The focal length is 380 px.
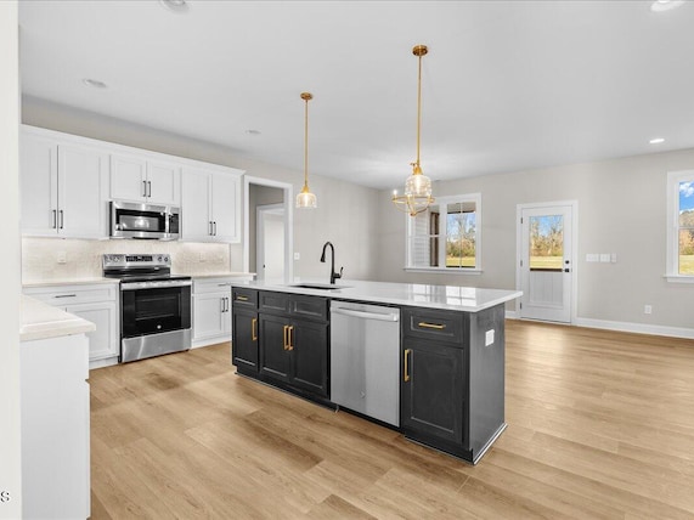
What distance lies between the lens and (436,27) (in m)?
2.49

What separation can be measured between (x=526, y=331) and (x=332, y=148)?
3899mm

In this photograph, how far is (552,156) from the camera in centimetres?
554

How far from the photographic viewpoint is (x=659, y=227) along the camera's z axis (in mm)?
5275

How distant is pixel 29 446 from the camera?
1471 millimetres

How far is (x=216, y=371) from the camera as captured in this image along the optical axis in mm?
3824

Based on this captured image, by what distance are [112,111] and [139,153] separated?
50 centimetres

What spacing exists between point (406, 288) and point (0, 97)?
9.05 feet

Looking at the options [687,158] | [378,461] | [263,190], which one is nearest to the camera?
[378,461]

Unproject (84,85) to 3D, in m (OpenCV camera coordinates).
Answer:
(-2.32, -1.54, 3.42)

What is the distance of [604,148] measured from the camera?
5.12 metres

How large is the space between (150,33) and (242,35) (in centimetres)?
62

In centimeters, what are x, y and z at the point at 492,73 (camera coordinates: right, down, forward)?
(120, -153, 307)

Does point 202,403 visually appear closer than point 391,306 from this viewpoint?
No

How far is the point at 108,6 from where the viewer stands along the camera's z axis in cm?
236

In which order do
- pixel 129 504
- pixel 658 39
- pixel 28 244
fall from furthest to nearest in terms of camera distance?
pixel 28 244
pixel 658 39
pixel 129 504

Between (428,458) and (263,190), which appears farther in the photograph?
(263,190)

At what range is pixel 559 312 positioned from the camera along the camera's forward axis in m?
6.12

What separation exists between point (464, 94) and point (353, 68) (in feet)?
3.68

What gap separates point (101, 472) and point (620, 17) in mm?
4081

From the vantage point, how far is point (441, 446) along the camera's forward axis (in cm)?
226

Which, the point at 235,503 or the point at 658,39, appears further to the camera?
the point at 658,39

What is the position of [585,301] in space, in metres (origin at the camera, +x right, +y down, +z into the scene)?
(3.79, 0.67, 5.91)
